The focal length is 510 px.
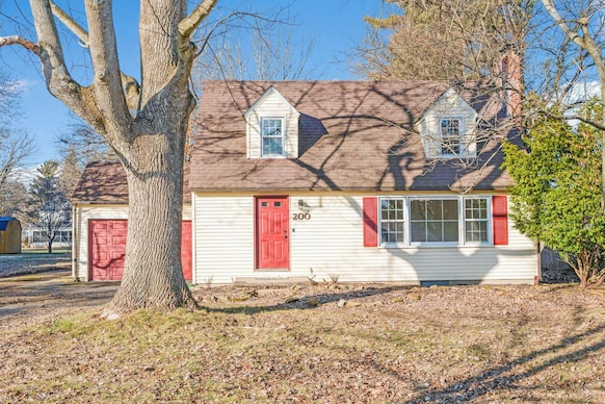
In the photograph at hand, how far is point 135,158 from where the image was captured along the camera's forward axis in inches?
297

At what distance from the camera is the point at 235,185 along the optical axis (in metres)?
13.1

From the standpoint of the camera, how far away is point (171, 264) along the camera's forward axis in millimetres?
7667

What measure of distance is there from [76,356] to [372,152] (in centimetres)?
980

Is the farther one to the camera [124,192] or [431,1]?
[124,192]

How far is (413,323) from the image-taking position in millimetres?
7837

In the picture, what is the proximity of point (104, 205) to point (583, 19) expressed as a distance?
43.2 feet

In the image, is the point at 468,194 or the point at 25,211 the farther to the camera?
the point at 25,211

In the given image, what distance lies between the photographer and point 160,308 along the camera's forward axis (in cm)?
745

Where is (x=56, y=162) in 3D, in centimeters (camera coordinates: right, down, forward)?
(-2274, -361, 4745)

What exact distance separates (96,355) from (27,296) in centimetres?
790

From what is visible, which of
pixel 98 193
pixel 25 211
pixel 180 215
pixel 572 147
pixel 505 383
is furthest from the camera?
pixel 25 211

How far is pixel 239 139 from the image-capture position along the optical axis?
14.4 meters

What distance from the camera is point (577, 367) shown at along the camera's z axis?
5.56 m

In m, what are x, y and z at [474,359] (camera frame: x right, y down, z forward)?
(1.98, 1.81, 5.92)

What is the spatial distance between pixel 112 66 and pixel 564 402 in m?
6.67

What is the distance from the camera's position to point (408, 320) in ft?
26.5

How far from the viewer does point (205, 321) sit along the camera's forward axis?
24.0ft

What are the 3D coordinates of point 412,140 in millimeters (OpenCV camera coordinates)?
(3059, -1726, 14300)

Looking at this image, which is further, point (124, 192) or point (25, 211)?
point (25, 211)

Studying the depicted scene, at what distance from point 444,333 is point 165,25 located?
608 cm

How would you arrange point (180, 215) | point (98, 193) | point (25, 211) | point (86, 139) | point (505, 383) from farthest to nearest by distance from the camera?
point (25, 211) → point (86, 139) → point (98, 193) → point (180, 215) → point (505, 383)

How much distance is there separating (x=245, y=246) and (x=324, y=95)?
5585 millimetres
